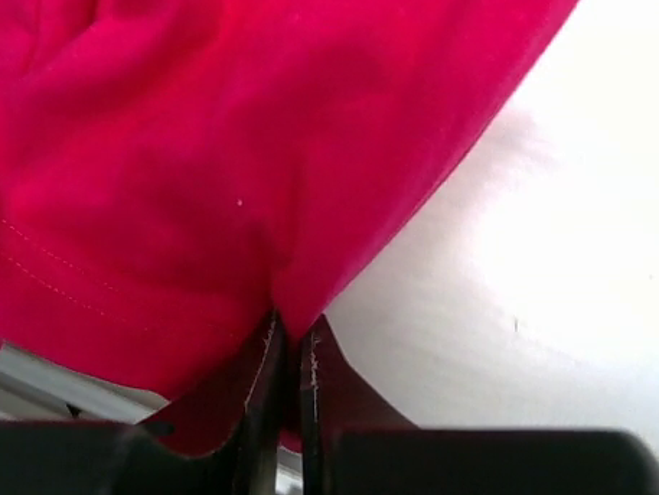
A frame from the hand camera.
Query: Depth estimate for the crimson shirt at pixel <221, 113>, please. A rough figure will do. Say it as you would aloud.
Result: Thirteen centimetres
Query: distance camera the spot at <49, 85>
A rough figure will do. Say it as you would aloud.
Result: Thirteen centimetres
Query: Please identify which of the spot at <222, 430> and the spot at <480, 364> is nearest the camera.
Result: The spot at <222, 430>
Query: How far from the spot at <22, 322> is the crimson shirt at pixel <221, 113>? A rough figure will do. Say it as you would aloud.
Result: Seven centimetres
